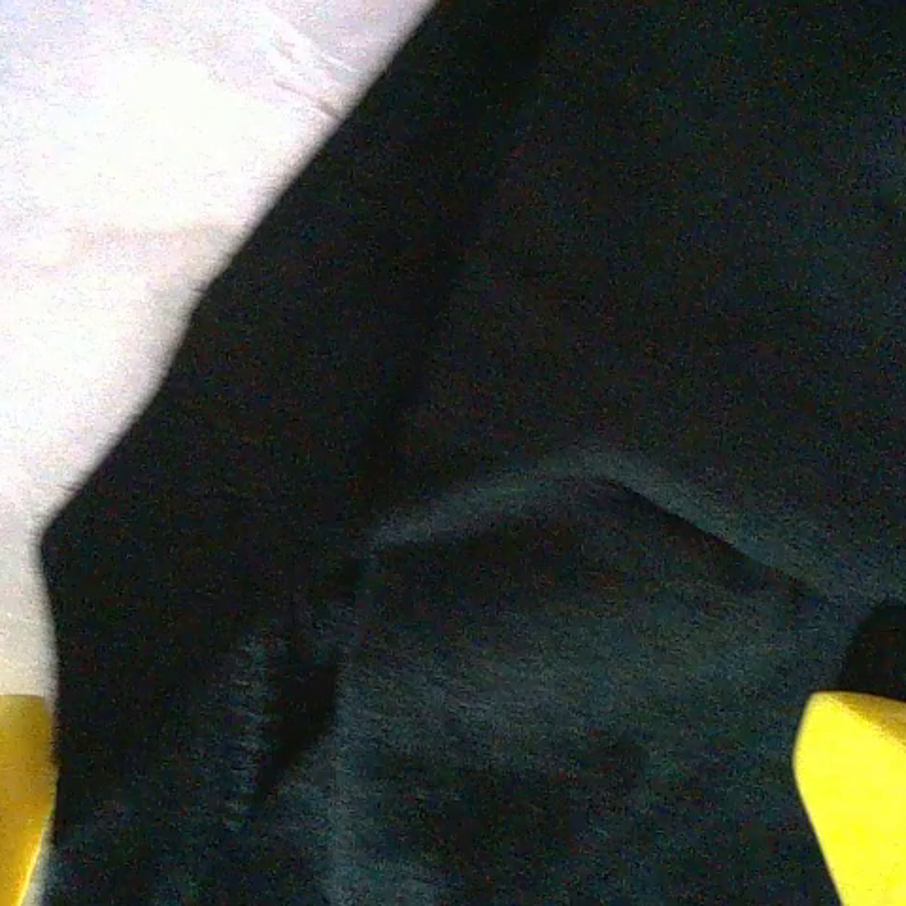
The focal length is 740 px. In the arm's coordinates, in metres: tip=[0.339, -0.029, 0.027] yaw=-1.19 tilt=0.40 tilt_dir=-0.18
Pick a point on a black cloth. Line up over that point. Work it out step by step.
Black cloth: at (708, 244)
Spot straight below the gripper: (426, 729)
Offset right in the image ≈ 0.038 m
Offset up in the image ≈ 0.061 m
Image right, in the arm's axes = (cos(yaw), sin(yaw)) = (cos(-1.19), sin(-1.19)) = (0.372, -0.928)
Image up, in the arm's axes = (-sin(yaw), cos(yaw)) = (0.928, 0.372)
Move = offset right × image right + offset up × image up = 0.038 × (0.372, -0.928) + 0.061 × (0.928, 0.372) = (0.071, -0.013) m
Target = tip + move = (0.339, -0.029) + (0.071, -0.013) = (0.410, -0.042) m
Length of the move = √(0.071² + (-0.013)²) = 0.072 m
Lined up to begin with (within 0.02 m)? 0.072 ≥ 0.02, so no
